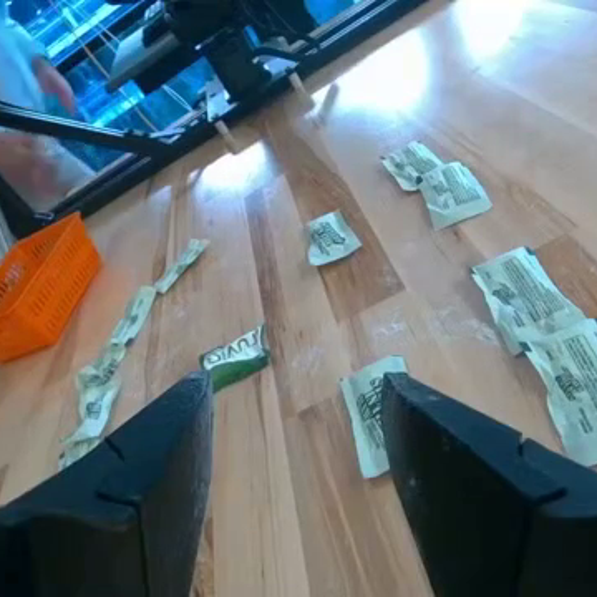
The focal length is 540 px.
Query: In Hebrew reading order, which of the green packet at pixel <234, 359> or the pale green-and-white packet at pixel <529, 305> would be read last?
Result: the green packet
Query: To guard the pale green-and-white packet at pixel <529, 305> against a sideways collision with the green packet at pixel <234, 359>, on which side of the pale green-and-white packet at pixel <529, 305> should a bumper go, left or right?
Result: left
